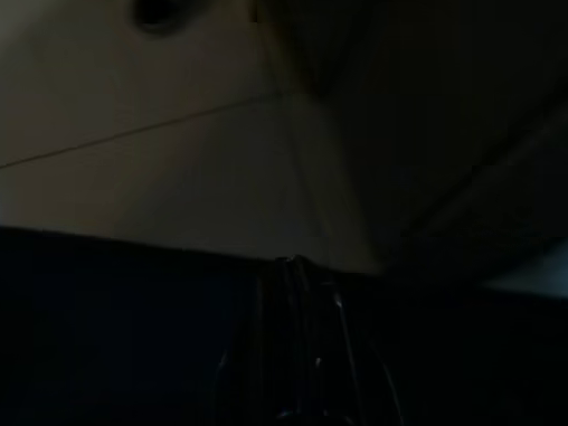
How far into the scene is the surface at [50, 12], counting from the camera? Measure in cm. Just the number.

83.5

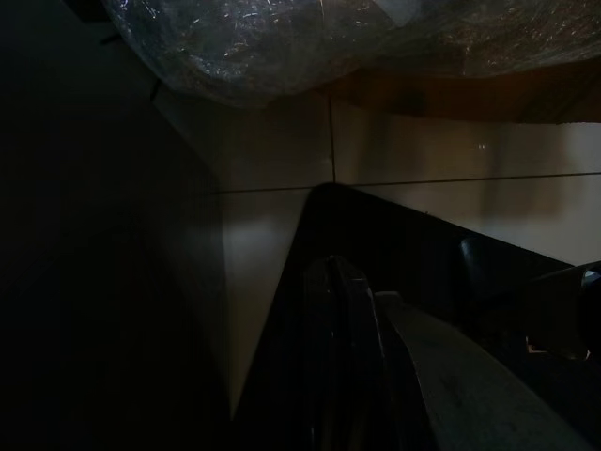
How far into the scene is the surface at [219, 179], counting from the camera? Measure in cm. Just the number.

58.7

